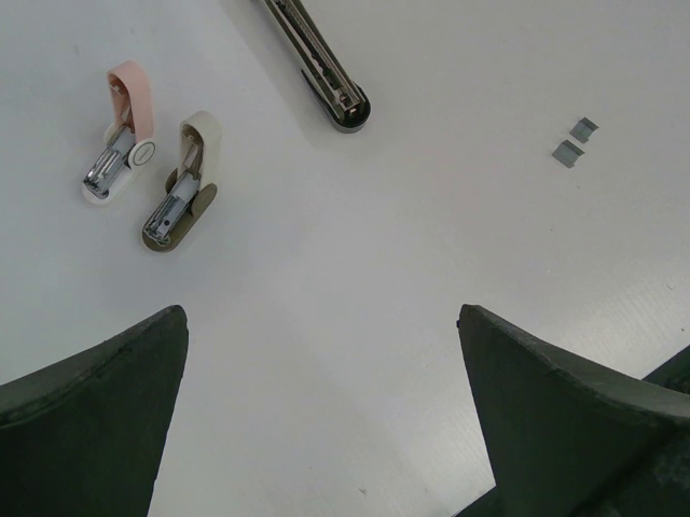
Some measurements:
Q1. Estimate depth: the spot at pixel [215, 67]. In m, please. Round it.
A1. 0.36 m or so.

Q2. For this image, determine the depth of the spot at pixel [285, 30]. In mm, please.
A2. That's 340 mm.

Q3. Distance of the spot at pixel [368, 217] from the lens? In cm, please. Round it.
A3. Maybe 34 cm.

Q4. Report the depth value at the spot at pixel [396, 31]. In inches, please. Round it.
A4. 14 in, roughly.

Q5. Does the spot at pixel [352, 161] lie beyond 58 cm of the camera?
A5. no

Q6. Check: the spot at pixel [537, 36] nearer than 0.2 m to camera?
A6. no

